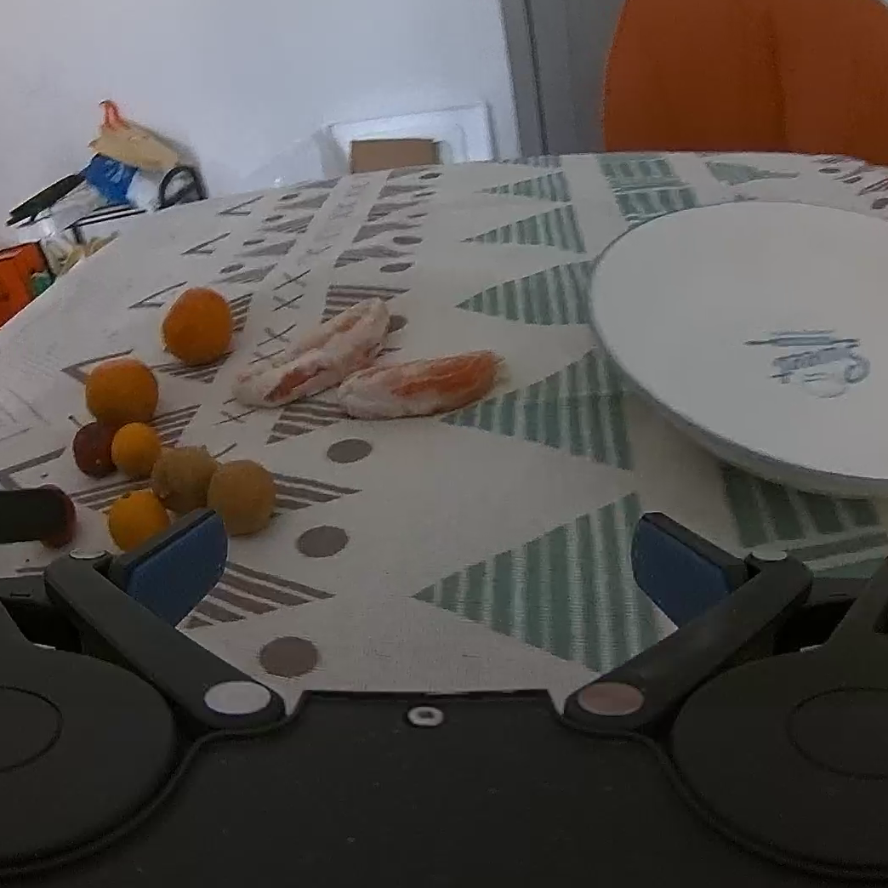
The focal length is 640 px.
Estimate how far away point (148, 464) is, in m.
0.259
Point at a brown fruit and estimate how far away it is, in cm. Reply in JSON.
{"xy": [93, 441], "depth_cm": 26.3}
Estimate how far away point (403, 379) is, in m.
0.259
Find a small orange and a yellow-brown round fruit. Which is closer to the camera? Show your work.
Small orange: at (196, 329), depth ~ 31.9 cm
Yellow-brown round fruit: at (239, 486), depth ~ 22.0 cm
Compare the depths: 22.0 < 31.9
Closer: yellow-brown round fruit
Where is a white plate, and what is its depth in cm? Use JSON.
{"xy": [830, 349], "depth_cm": 24.5}
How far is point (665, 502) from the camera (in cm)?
20.4
